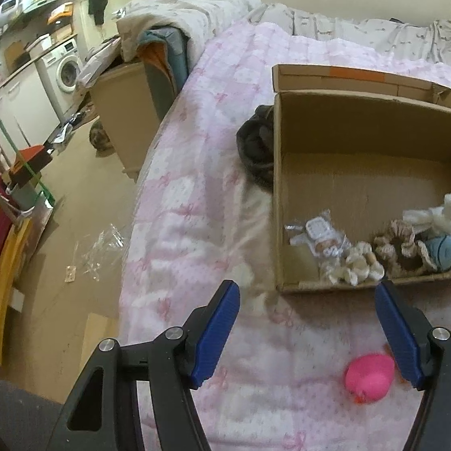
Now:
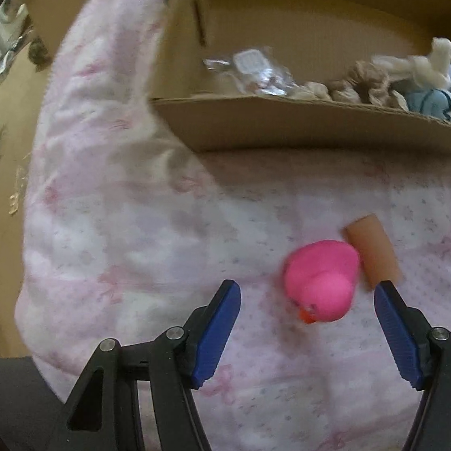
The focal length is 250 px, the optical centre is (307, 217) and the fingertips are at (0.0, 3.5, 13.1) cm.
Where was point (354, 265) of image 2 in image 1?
[390, 368]
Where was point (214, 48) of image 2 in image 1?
[289, 212]
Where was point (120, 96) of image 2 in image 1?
[215, 240]
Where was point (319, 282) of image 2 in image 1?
[367, 378]
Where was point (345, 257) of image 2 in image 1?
[385, 363]
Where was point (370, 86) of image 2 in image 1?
[402, 241]
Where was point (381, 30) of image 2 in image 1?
[410, 178]
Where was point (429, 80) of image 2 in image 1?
[443, 228]
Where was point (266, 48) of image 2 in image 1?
[327, 211]
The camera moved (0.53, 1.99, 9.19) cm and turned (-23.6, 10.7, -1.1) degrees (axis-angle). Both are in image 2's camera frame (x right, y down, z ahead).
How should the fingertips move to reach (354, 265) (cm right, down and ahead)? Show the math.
Same point in image 1: (390, 368)
Lens distortion: too large to triangulate
Estimated depth ≈ 13.8 cm
Right of the camera = (x − centre x) × depth ÷ focal length = (354 − 307) × 13.8 ÷ 250 = 2.6 cm
Down from the camera = (y − centre y) × depth ÷ focal length = (265 − 217) × 13.8 ÷ 250 = 2.6 cm
From the fingertips = (right, down, depth) − fingertips = (2.6, 2.6, 13.8) − (0.0, 3.5, 13.1) = (2.6, -0.9, 0.7) cm
Between the fingers? maybe
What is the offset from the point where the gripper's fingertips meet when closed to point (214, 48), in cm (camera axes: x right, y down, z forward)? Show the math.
Same point in image 1: (289, 212)
Lens distortion: too large to triangulate
Estimated depth ≈ 16.3 cm
Right of the camera ≈ -7.7 cm
Down from the camera ≈ -14.2 cm
From the fingertips = (right, down, depth) − fingertips = (-7.7, -14.2, 16.3) − (0.0, 3.5, 13.1) = (-7.7, -17.7, 3.2) cm
Between the fingers? no
